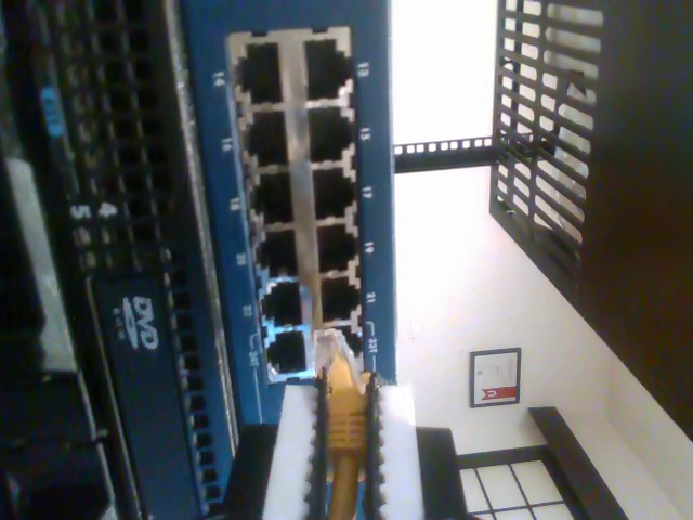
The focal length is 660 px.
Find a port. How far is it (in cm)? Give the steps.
Position in the image: (336, 190)
Opposite edges: (333, 169), (336, 215)
Span in pixels = √((336 − 333)² + (215 − 169)²) = 46 px
Real span ≈ 1.1 cm
Distance = focal length × real span ÷ span in pixels = 660 × 1.1 ÷ 46 = 15.8 cm
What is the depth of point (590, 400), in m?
4.85
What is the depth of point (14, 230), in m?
0.14
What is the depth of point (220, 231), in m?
0.15
